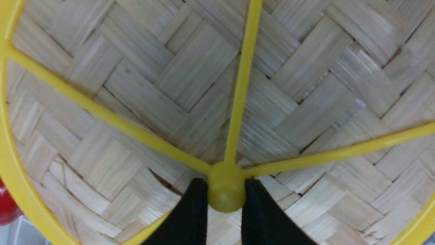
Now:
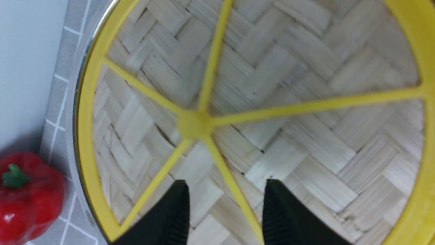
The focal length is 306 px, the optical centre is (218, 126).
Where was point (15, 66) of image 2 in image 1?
hidden
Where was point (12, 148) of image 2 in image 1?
hidden
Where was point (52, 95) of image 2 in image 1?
hidden
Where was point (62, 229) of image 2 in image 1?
hidden
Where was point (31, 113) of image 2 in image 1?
hidden
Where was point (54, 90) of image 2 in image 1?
hidden
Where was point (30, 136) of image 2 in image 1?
hidden
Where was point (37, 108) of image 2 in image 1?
hidden
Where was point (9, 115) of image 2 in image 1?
hidden
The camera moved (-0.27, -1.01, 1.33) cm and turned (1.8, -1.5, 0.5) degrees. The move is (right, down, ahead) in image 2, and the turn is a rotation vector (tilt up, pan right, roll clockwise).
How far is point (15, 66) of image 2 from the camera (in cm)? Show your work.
Match in image 1: hidden, so can't triangulate
Depth by eye ~ 25.8 cm
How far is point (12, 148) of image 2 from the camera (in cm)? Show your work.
Match in image 1: hidden, so can't triangulate
Depth by eye ~ 28.3 cm
